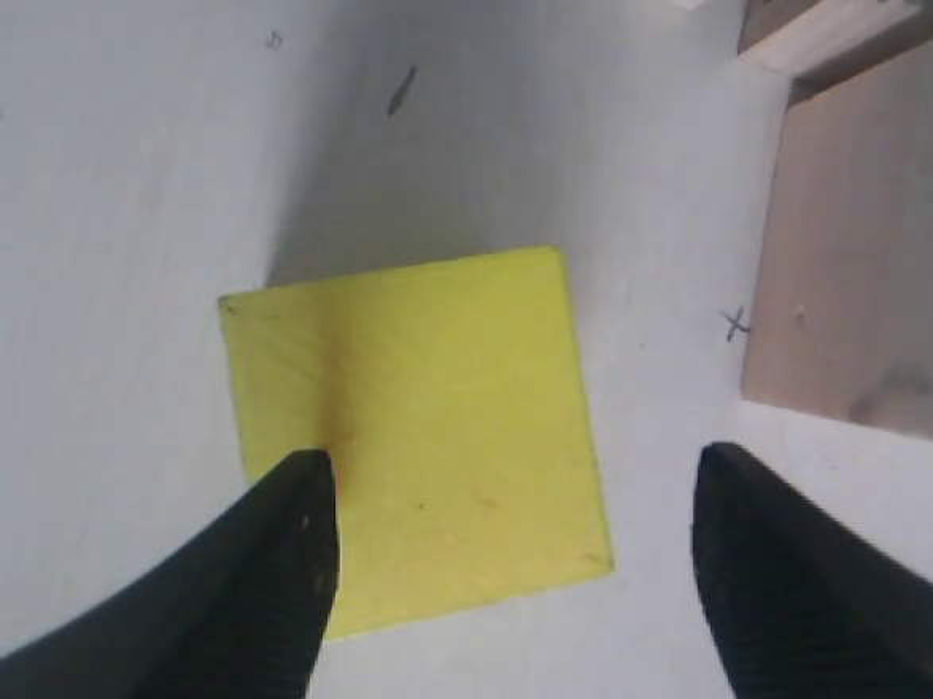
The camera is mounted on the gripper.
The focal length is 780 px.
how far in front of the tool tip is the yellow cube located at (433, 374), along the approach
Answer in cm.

2.2 centimetres

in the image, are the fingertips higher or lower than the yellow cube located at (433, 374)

Lower

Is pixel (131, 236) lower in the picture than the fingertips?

No

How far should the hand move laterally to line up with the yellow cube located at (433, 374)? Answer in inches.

Left: 0.5 inches

